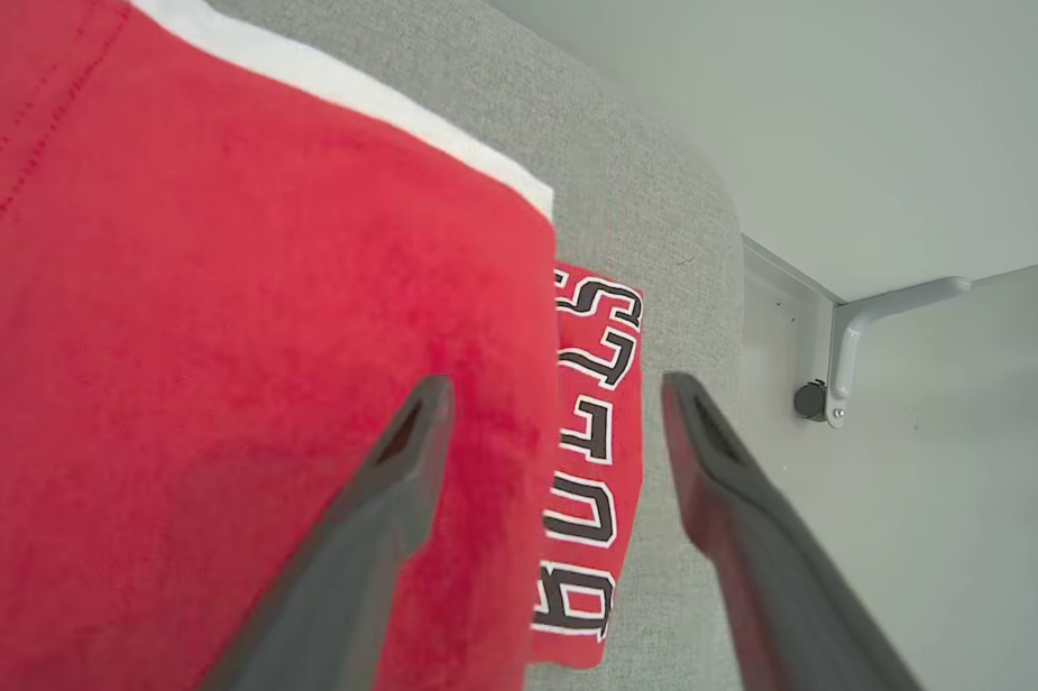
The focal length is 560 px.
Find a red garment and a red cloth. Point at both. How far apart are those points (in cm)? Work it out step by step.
Red garment: pixel (593, 499), depth ≈ 20.6 cm
Red cloth: pixel (158, 266), depth ≈ 14.5 cm
Difference in the image plane ≈ 14.4 cm
Depth difference = 20.6 - 14.5 = 6.1 cm
Distance = sqrt(difference in the image plane^2 + depth difference^2) = sqrt(14.4^2 + 6.1^2) = 15.6 cm
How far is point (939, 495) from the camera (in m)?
1.170
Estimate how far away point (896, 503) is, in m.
1.072
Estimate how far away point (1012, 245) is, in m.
0.713
